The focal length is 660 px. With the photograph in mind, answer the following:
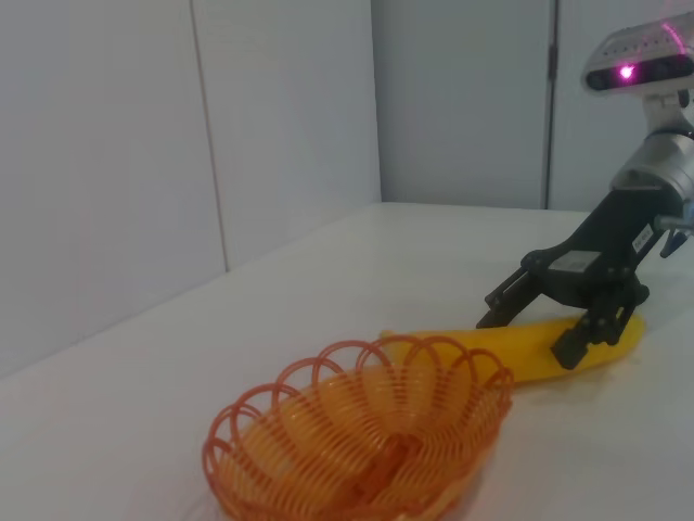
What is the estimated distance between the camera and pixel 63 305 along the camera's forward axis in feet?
1.818

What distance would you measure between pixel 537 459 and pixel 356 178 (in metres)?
0.672

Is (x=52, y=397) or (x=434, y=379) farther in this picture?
(x=52, y=397)

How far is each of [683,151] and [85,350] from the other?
1.630 feet

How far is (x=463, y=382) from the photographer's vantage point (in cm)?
39.4

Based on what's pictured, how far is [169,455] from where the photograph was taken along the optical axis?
1.307ft

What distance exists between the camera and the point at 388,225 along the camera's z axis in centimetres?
91.0

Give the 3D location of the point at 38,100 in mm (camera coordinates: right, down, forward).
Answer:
(-233, -126, 517)

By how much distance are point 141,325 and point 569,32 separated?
653mm

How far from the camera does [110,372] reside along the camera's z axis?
0.514m

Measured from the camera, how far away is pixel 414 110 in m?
1.012

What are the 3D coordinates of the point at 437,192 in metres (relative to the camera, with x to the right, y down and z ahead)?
(0.153, -0.111, 1.033)

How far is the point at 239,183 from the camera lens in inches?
29.31

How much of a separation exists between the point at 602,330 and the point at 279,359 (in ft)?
0.772

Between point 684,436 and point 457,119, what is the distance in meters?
0.676

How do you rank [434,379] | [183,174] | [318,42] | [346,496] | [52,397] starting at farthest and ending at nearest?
1. [318,42]
2. [183,174]
3. [52,397]
4. [434,379]
5. [346,496]

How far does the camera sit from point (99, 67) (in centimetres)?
56.5

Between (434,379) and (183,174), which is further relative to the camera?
(183,174)

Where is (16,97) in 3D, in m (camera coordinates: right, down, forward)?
(-0.242, -0.125, 0.501)

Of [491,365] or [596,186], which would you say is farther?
[596,186]

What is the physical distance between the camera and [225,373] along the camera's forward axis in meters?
0.499

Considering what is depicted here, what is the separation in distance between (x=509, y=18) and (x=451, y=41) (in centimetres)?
8.6

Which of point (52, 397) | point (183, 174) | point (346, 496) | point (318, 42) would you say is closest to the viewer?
point (346, 496)
